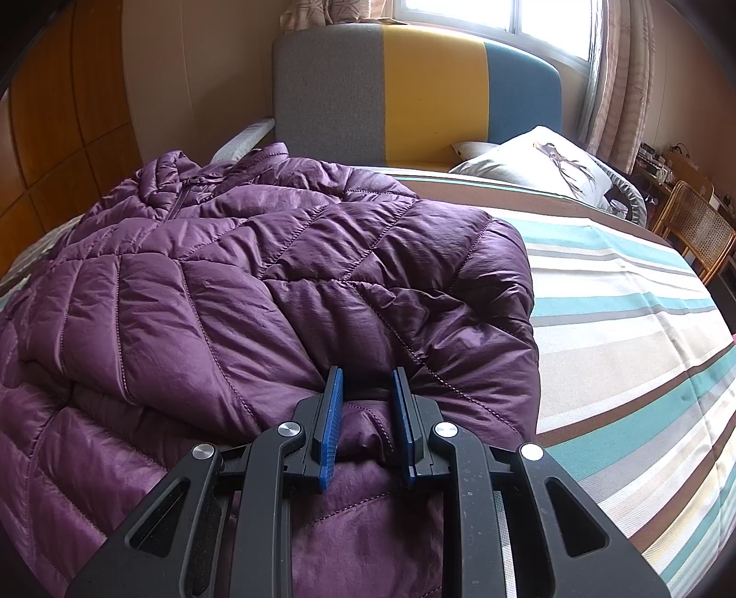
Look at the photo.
[request] So how far away from us is the point at [223, 229] in this picture in mm?
[reply] 167
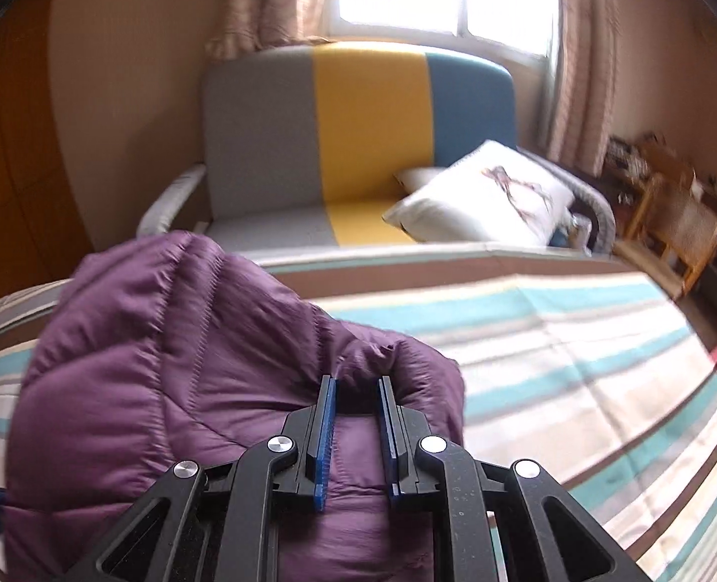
[request] So how far away from us is the point at [597, 387] in this picture in mm?
[reply] 218
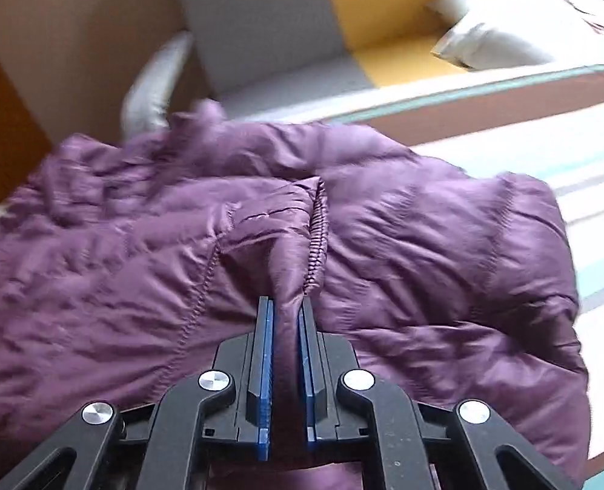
[request] So how far away from us is the point at [452, 238] in this picture in mm?
[reply] 150
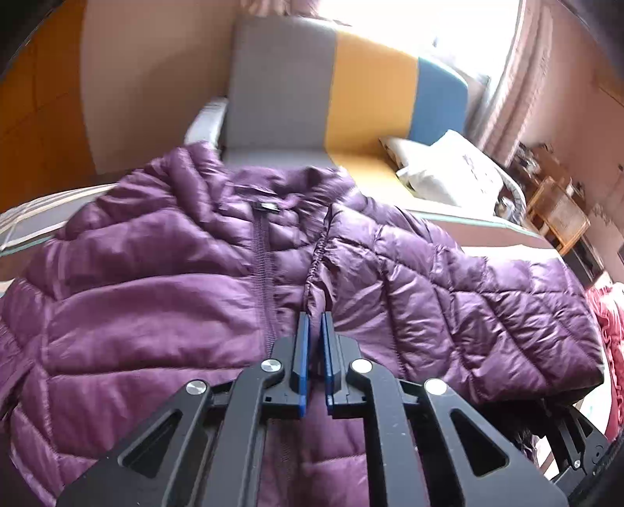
[request] So how far away from us is the point at [158, 345] in this picture in mm?
[reply] 103
